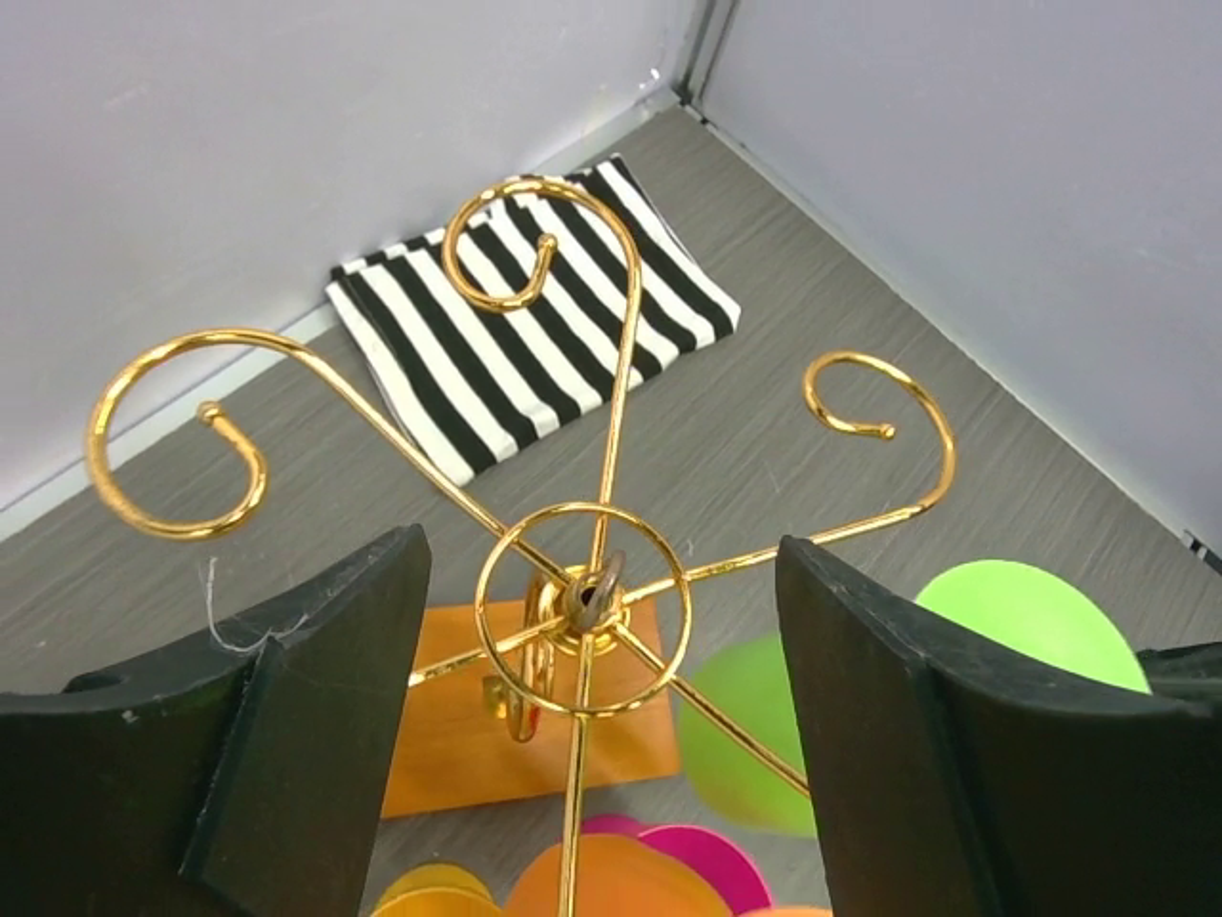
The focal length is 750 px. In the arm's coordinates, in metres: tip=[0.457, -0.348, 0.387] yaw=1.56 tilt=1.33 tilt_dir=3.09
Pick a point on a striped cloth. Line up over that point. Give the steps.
Striped cloth: at (478, 383)
Where the gripper would land: (574, 600)
Offset right in the picture ~ -0.039 m
Offset up in the picture ~ 0.246 m
Picture right, in the arm's axes = (cos(yaw), sin(yaw)) = (cos(1.56), sin(1.56)) = (0.011, 1.000)
Picture up, in the arm's axes = (-sin(yaw), cos(yaw)) = (-1.000, 0.011)
Move = offset right * picture right + offset up * picture up = -0.039 * (0.011, 1.000) + 0.246 * (-1.000, 0.011) = (-0.246, -0.036) m
Goal = tip + move = (0.457, -0.348) + (-0.246, -0.036) = (0.211, -0.384) m
Length of the move = sqrt((-0.246)**2 + (-0.036)**2) = 0.249 m
Lined up before the move (within 0.02 m)? 0.249 >= 0.02, so no
